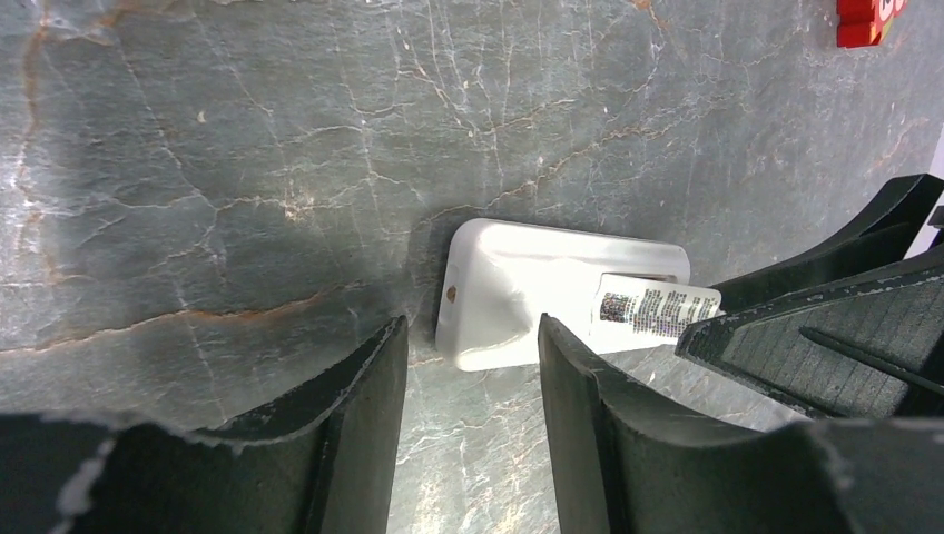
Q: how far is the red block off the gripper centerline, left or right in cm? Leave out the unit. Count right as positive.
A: 24.8
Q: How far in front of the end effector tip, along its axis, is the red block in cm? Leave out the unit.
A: 23.0
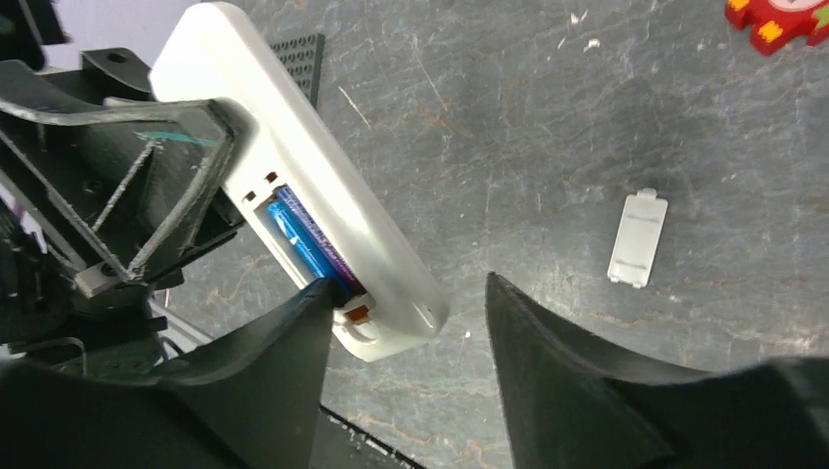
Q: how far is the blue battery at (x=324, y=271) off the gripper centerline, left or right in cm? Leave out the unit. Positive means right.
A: -2.8
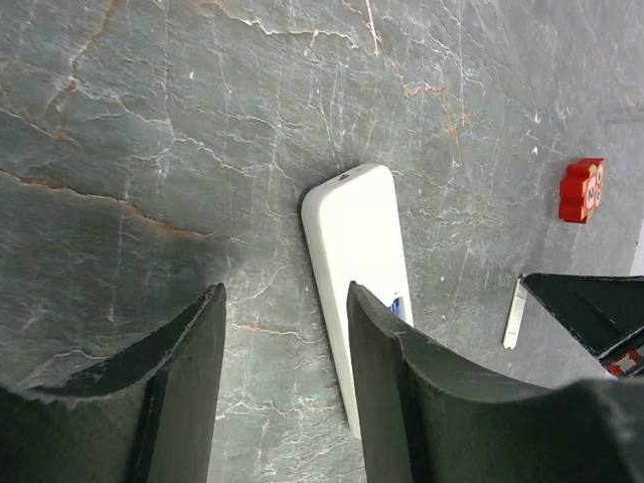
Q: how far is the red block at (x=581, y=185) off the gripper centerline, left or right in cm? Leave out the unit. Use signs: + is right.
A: 25.7
